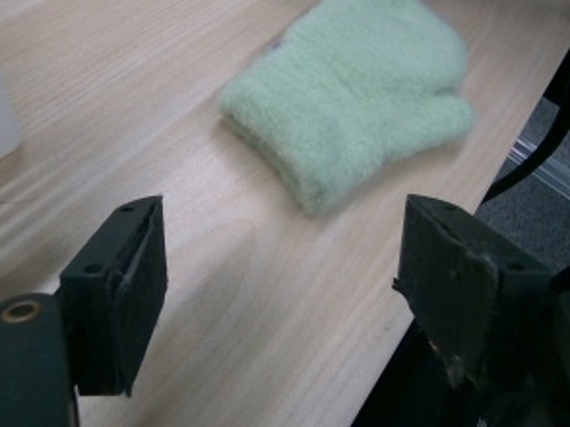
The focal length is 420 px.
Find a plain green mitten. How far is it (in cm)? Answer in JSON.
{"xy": [349, 86], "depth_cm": 15.9}
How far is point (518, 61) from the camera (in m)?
0.223
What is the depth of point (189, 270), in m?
0.132
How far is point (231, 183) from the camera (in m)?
0.151
